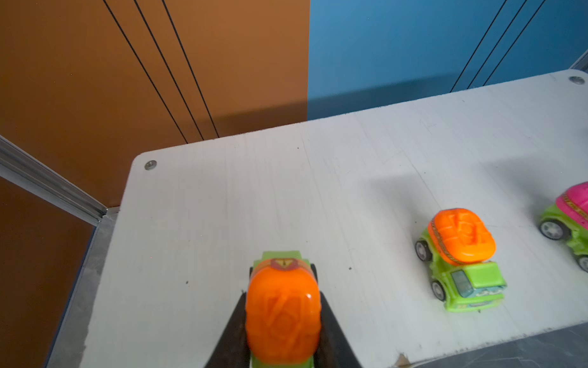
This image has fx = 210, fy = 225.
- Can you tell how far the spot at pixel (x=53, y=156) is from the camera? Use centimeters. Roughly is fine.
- Somewhere near 43 centimeters.
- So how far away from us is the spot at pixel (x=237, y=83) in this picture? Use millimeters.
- 385 millimeters.
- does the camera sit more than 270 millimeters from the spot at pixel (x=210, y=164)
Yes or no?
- no
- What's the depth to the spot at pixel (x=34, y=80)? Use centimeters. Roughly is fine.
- Roughly 32 centimeters from the viewpoint.
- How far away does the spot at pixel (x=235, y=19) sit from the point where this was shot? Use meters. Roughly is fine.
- Around 0.31 meters.
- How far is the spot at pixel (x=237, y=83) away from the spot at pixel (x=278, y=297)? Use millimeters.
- Approximately 389 millimeters.
